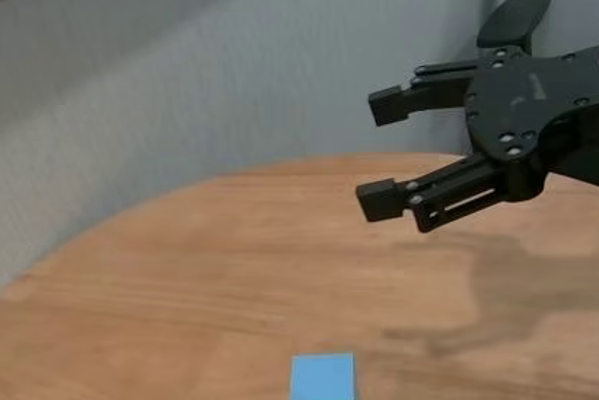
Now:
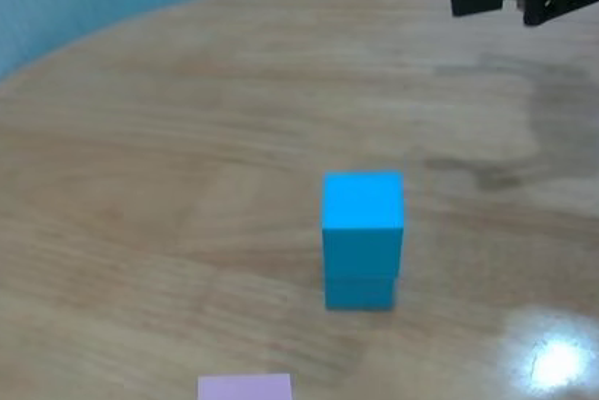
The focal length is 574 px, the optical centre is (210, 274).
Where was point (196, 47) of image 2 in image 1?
[202, 225]
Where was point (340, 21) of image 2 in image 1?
[322, 198]
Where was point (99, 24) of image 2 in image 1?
[124, 204]
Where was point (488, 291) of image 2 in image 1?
out of view
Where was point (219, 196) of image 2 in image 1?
[220, 362]
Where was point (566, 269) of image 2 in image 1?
out of view
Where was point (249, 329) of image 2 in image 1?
out of view
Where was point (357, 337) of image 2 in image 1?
out of view
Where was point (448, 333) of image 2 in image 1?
out of view
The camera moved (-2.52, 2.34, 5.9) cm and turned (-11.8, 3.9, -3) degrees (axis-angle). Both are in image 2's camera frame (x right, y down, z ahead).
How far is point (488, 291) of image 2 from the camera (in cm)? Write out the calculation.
In image 1: out of view, so can't triangulate
Depth ≈ 25.3 cm
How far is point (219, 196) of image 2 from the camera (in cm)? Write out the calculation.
In image 1: (220, 362)
Lens distortion: small
Without the rotation = (220, 362) rotated by (11.8, -3.9, 3) degrees = (179, 242)
Shift in y = 242 - 196 = 46 px
Pixels from centre = 242 - 274 = -32 px
Depth = (focal length × move down - pixels from centre × move ahead) / shift = (574 × 2.34 - (-32) × 5.9) / 46 = (1343.16 - (-188.8)) / 46 = 1531.96 / 46 = 33.3 cm
